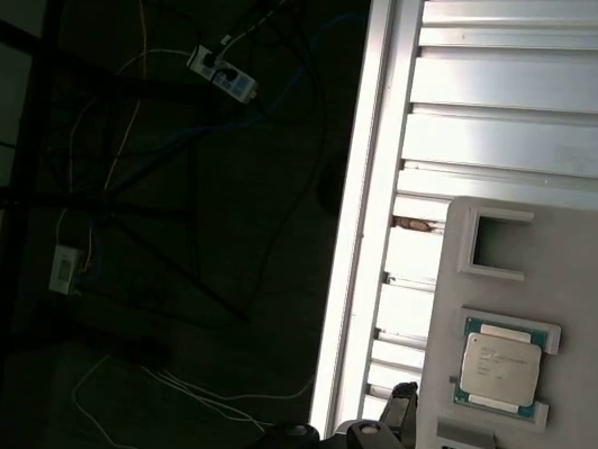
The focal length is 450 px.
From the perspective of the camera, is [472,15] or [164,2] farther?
[164,2]

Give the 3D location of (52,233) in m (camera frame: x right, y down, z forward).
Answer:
(-0.759, 0.028, 1.396)

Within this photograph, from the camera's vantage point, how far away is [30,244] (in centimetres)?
142.6

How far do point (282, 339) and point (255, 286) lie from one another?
0.484 ft

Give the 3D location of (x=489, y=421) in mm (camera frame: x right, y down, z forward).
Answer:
(117, 121, 263)

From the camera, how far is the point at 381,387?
29.6 centimetres

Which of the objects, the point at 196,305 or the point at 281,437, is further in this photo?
the point at 196,305

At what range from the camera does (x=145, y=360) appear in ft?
4.004

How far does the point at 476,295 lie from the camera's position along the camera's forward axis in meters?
0.274

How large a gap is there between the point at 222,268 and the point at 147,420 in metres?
0.469

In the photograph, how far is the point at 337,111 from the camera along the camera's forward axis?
3.577 feet

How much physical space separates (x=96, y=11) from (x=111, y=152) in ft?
1.435

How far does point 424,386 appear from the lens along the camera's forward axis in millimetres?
278

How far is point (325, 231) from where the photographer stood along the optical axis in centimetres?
107.4

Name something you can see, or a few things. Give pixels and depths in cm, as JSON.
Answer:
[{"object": "cpu", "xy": [501, 365], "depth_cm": 25.8}]

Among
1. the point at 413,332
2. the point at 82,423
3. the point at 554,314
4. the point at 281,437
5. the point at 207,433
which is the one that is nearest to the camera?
the point at 281,437

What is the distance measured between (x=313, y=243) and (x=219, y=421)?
1.690ft

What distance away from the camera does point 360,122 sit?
30.9 cm
